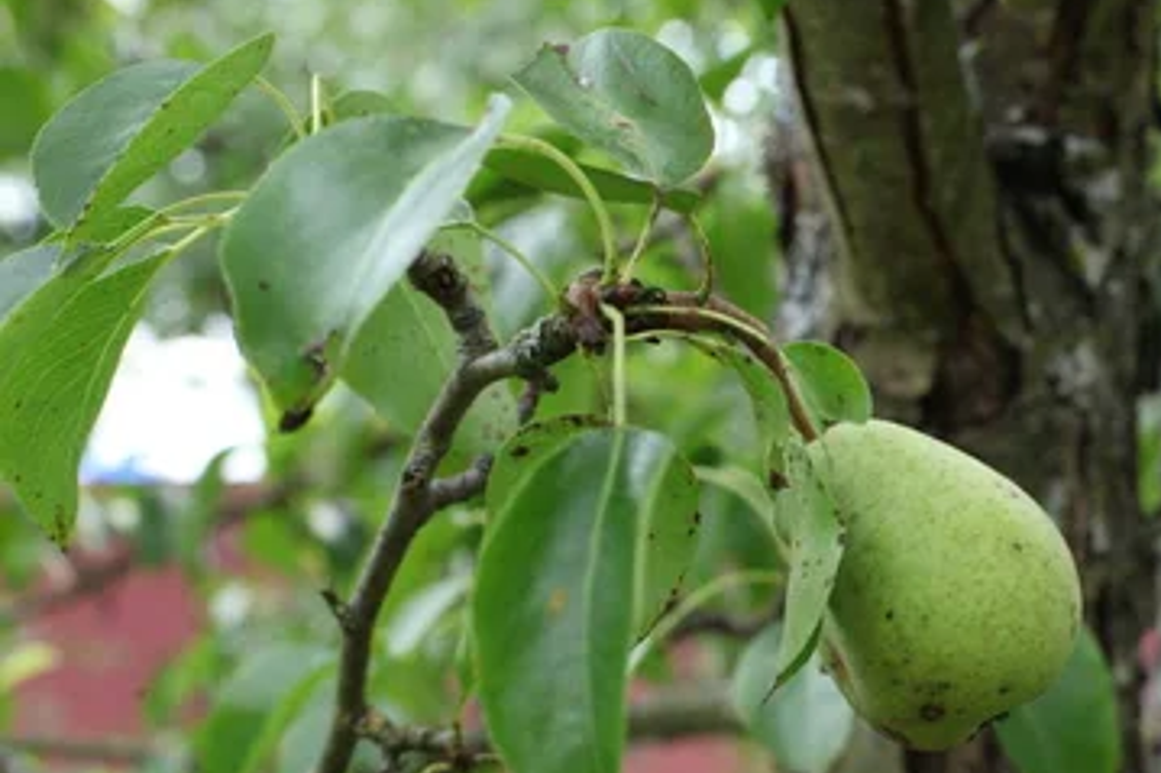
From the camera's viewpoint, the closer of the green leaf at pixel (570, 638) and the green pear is the green leaf.
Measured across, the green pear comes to 49 millimeters.
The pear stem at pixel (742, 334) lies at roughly 565 millimeters from the camera.
